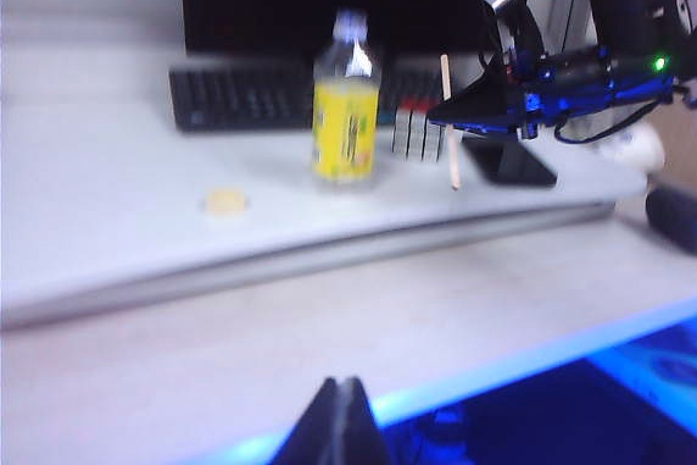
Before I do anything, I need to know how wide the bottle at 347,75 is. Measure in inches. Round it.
2 in

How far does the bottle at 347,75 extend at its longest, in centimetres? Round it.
17 cm

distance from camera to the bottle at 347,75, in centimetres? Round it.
51 cm

